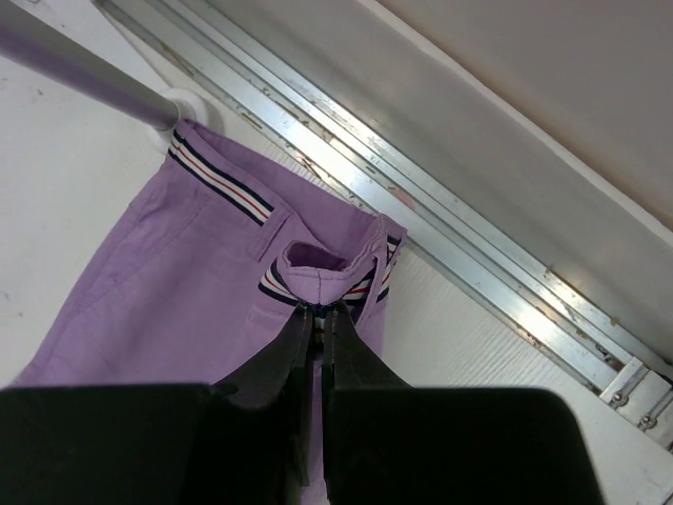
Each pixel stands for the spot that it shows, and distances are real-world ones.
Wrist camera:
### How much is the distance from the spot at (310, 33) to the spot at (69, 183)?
About 0.252 m.

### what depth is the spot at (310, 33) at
About 0.296 m.

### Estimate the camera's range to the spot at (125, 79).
About 0.252 m.

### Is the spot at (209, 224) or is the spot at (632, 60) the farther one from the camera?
The spot at (209, 224).

